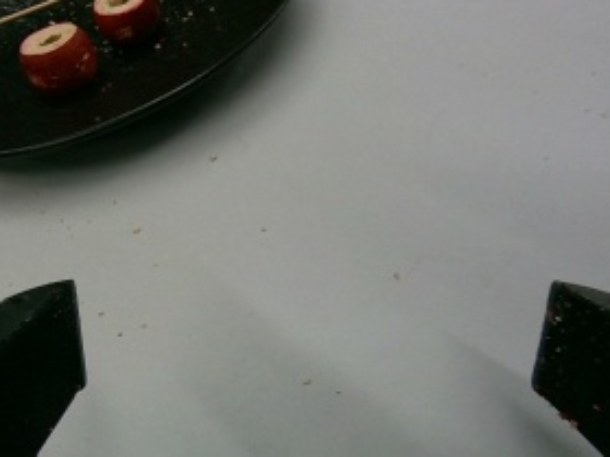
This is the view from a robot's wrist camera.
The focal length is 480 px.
Q1. How far does the camera sit from the red fruit slice at (x=57, y=49)? Round it.
A1. Around 19 cm

Q2. How wide does the hand have to open to take the red fruit slice at (x=57, y=49)? Round it.
A2. Around 3 cm

